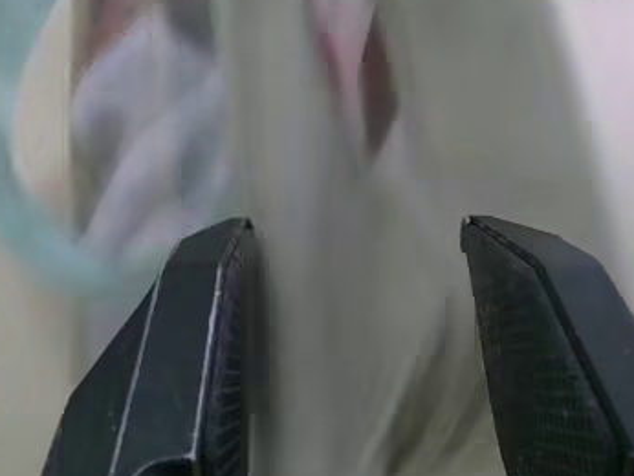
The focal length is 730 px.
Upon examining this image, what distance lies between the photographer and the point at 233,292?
76mm

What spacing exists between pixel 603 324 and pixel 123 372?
0.144 ft

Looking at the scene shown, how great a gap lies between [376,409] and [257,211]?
0.032 meters

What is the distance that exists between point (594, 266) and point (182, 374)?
0.043 m

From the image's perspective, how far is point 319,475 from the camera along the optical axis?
92mm

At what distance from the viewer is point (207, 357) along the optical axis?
0.065m

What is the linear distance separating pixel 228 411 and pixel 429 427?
4.9cm

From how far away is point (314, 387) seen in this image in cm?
9.2

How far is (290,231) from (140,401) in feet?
0.122

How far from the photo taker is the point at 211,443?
0.061m

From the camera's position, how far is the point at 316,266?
0.094 meters

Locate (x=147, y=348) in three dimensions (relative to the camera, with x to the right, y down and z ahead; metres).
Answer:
(-0.016, 0.010, 0.066)

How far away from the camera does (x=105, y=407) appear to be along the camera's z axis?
6.2cm

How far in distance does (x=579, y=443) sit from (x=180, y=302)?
38 millimetres

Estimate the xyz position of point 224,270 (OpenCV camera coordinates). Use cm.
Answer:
(-1.0, 0.3, 7.6)

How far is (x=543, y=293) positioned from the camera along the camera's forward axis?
73 millimetres

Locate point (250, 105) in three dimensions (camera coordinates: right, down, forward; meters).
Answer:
(-0.009, -0.019, 0.101)

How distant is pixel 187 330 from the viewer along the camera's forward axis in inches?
2.67
